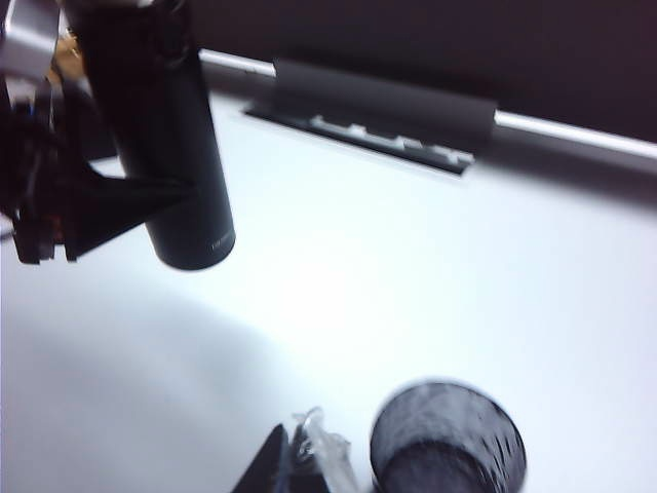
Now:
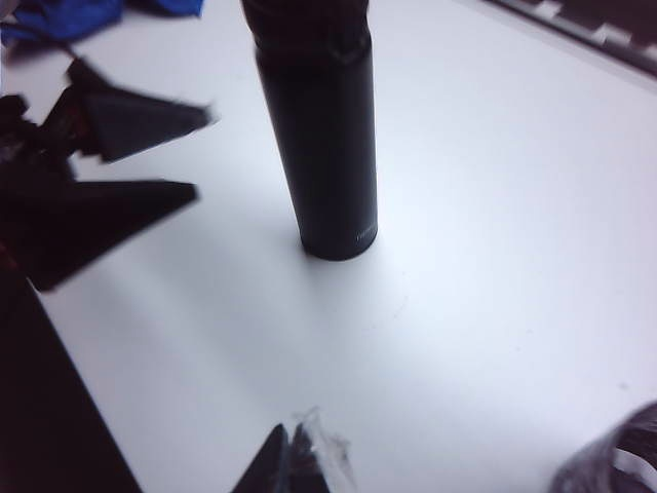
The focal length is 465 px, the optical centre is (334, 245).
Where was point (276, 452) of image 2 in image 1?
on the gripper
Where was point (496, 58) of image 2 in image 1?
[320, 171]
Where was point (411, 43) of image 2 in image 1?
[251, 169]
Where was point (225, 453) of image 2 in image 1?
out of view
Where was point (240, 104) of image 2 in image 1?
hidden
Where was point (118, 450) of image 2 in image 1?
out of view
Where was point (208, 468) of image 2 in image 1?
out of view
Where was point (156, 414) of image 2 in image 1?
out of view
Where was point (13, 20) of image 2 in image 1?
out of view
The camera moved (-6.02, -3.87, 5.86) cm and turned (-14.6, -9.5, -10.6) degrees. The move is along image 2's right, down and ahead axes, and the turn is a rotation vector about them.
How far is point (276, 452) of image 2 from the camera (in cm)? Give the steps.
In image 1: it moves with the camera, so can't triangulate
Depth: about 8.2 cm
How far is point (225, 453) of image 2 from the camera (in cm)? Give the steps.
In image 1: out of view, so can't triangulate
Depth: about 29.8 cm
